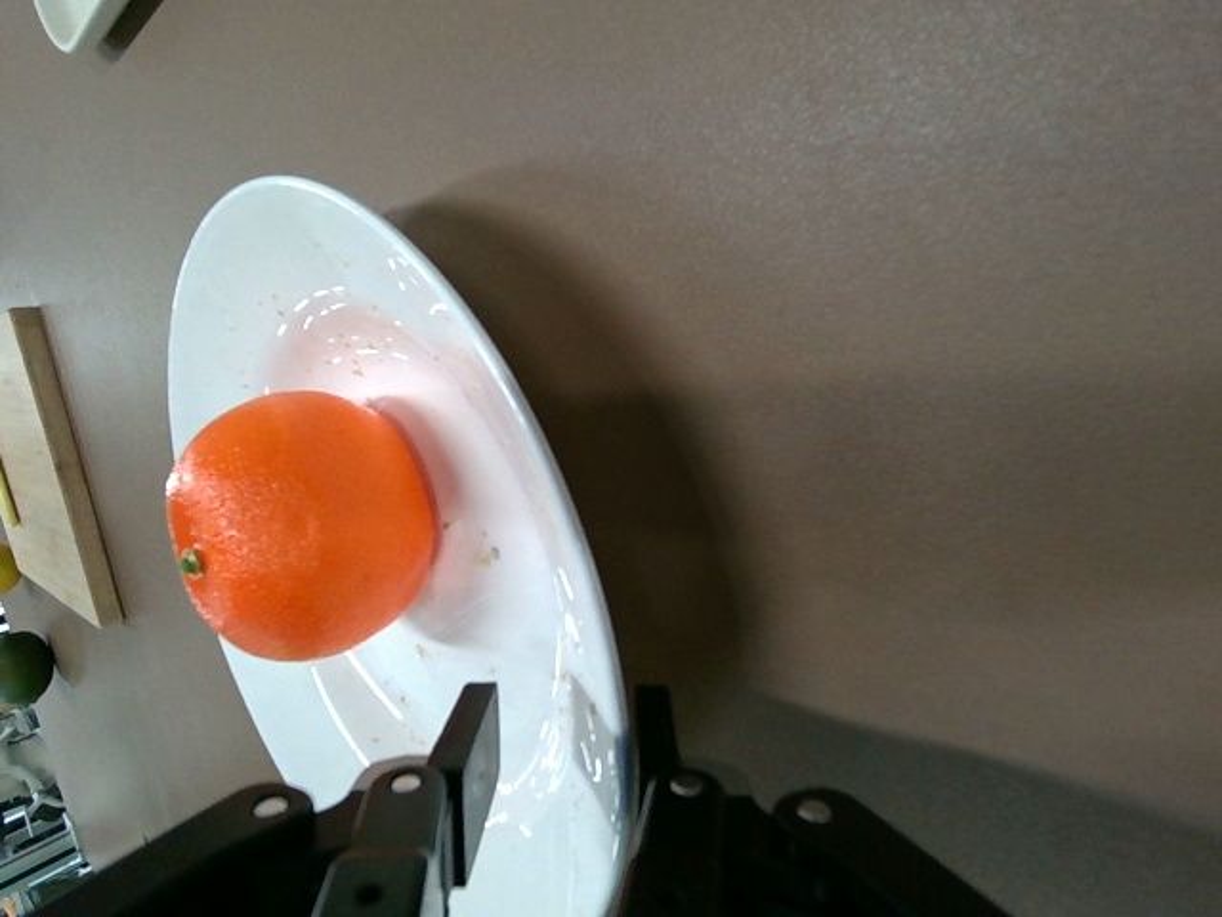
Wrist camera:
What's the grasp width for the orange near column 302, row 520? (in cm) 6.5 cm
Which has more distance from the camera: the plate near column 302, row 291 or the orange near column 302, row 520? The plate
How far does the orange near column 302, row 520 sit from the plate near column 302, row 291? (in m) 0.072 m
